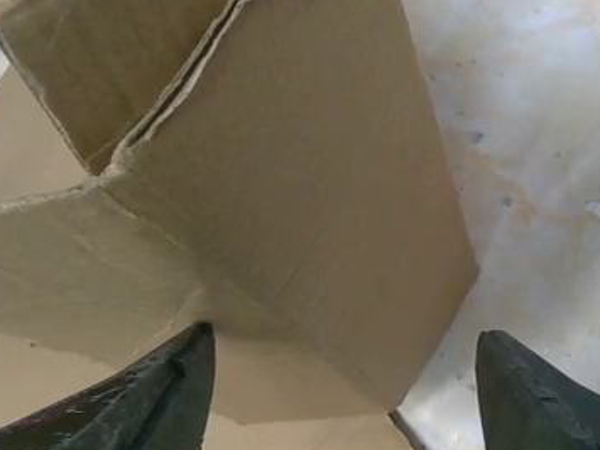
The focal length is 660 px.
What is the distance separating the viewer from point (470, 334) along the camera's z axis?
0.245m

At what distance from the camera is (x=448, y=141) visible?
0.269m

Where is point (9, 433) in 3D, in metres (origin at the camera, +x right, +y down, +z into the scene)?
(-0.038, 0.028, 0.089)

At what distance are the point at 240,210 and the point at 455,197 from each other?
0.099 metres

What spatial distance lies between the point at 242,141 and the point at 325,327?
0.218ft

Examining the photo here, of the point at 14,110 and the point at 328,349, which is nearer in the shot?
the point at 328,349

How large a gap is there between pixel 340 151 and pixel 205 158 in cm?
3.8

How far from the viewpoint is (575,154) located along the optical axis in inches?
9.51

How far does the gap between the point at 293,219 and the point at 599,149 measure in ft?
0.511

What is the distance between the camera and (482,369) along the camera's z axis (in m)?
0.138

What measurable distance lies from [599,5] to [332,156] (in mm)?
175

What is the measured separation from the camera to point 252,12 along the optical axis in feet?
0.336

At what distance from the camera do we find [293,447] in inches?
10.63

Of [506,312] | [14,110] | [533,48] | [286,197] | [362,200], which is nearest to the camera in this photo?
[286,197]

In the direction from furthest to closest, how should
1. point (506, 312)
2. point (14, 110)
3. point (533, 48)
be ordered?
point (14, 110)
point (533, 48)
point (506, 312)

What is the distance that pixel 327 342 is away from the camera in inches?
6.61

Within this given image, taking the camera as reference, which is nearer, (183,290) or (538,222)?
(183,290)

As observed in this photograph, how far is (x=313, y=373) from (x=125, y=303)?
5.8 centimetres

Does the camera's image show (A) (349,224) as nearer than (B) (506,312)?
Yes

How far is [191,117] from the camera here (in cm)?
10.1

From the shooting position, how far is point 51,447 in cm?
8.1

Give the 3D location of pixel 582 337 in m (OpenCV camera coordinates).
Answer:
(0.100, 0.040, 0.225)

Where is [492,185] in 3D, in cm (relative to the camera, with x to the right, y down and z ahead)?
(7.5, -1.5, 25.5)
